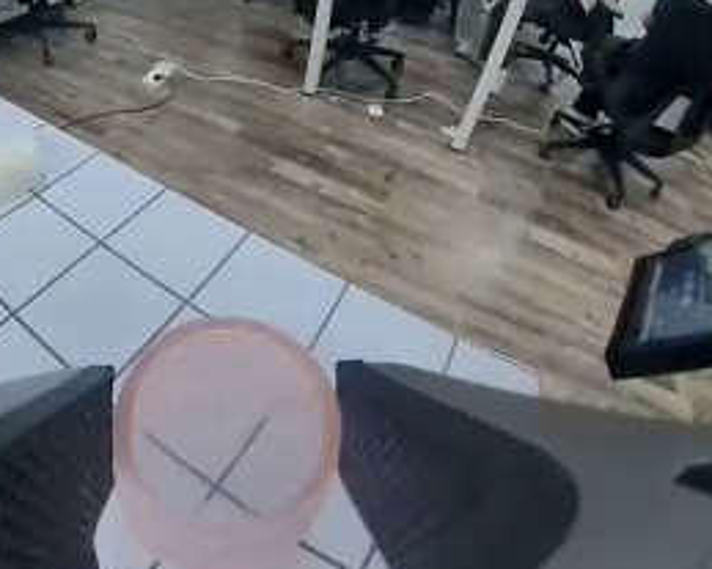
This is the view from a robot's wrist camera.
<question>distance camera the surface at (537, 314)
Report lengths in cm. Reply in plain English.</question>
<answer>Relative to the camera, the surface at (537, 314) sits at a depth of 138.8 cm.</answer>
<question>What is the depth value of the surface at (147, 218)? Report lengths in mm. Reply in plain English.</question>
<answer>Relative to the camera, the surface at (147, 218) sits at a depth of 239 mm.</answer>
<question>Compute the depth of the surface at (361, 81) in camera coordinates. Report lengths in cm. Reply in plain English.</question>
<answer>Seen from the camera, the surface at (361, 81) lies at a depth of 200.0 cm.</answer>
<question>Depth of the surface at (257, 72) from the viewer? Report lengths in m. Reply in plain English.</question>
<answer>The camera is separated from the surface at (257, 72) by 1.835 m.</answer>
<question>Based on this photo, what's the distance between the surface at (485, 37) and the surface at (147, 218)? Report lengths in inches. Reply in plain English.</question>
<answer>The direct distance between the surface at (485, 37) and the surface at (147, 218) works out to 106.2 in.</answer>
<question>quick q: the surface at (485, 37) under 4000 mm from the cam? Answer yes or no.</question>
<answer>Yes</answer>
